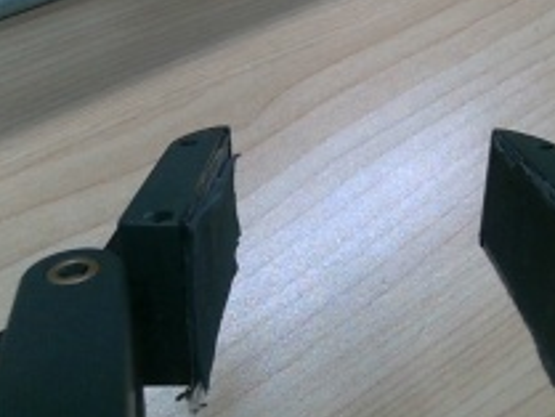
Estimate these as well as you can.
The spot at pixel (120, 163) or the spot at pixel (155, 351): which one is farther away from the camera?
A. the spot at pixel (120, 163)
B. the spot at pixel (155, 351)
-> A.
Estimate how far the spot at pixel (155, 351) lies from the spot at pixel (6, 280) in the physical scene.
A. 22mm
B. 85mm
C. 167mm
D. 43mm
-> B.
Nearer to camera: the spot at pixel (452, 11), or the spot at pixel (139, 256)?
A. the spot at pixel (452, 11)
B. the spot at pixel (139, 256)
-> B.
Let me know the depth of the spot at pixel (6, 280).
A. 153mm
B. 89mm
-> A.
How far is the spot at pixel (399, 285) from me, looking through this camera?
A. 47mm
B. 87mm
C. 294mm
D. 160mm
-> D.
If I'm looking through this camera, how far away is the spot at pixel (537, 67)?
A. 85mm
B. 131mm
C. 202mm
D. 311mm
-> C.
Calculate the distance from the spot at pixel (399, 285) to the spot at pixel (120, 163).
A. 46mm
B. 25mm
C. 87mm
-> C.
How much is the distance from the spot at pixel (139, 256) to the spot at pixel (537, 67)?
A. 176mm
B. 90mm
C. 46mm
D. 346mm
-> A.
